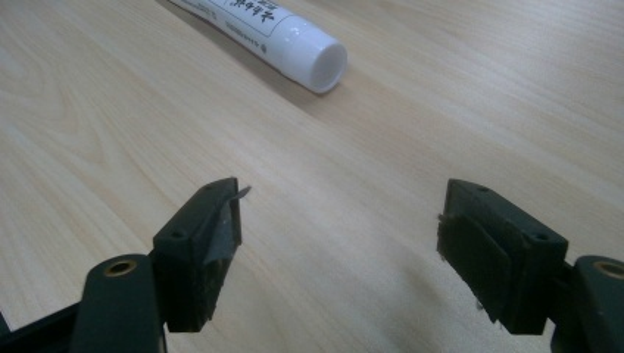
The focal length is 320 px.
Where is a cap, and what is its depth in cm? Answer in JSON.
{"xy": [315, 55], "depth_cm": 15.3}
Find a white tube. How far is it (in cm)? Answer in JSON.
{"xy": [278, 34], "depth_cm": 16.0}
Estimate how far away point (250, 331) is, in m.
0.118
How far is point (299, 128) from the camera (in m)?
0.166
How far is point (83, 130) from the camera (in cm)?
17.4
